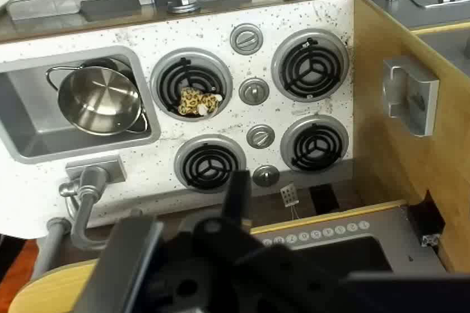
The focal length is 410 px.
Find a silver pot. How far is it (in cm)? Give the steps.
Pixel: (98, 101)
Edges: (58, 102), (139, 96)
Span in the image = √((139 − 58)² + (102 − 96)²) = 81 px
Real span ≈ 13.0 cm
Distance = focal length × real span / span in the image = 410 × 13.0 / 81 = 65.8 cm
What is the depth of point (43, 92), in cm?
69.3
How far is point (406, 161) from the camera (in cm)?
52.1
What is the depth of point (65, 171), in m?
0.73
